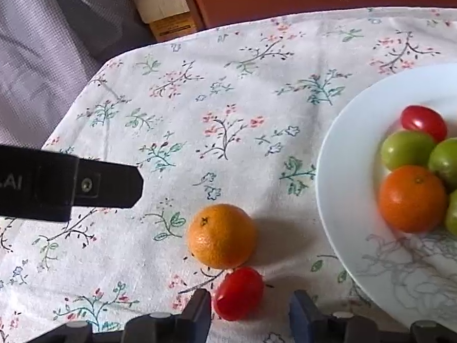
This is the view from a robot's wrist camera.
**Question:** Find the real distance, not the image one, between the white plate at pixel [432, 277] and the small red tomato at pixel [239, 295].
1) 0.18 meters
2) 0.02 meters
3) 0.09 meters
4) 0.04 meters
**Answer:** 3) 0.09 meters

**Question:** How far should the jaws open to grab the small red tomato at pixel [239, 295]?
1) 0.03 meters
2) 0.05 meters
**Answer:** 1) 0.03 meters

